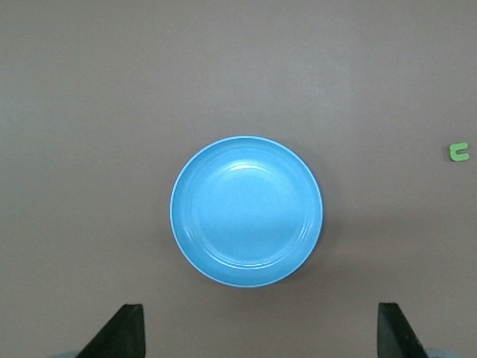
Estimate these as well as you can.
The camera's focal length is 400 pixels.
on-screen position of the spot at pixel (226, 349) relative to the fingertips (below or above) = below
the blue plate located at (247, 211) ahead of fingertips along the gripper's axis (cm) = 36.3
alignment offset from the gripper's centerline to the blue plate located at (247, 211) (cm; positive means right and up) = (-4.3, -3.5)
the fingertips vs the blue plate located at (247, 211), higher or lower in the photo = lower
